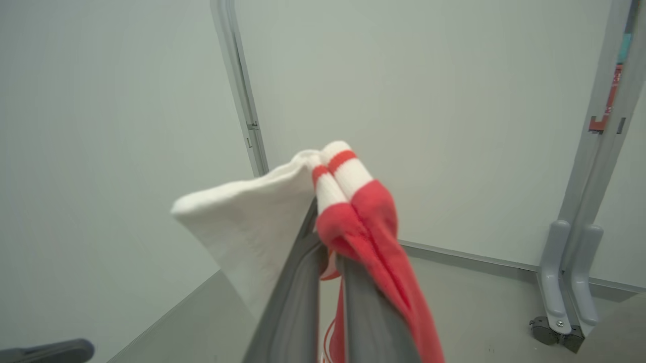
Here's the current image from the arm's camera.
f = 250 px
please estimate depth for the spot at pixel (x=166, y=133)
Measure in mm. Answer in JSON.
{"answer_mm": 645}
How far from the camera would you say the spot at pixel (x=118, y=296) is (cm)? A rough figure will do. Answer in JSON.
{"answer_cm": 58}
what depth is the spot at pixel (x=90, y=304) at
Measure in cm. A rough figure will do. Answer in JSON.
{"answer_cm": 54}
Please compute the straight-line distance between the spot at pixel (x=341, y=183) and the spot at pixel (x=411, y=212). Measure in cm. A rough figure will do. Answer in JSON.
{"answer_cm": 78}
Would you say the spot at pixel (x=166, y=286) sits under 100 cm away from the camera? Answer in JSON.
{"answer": true}
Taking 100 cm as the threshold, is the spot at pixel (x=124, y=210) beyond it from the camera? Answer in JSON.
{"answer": false}
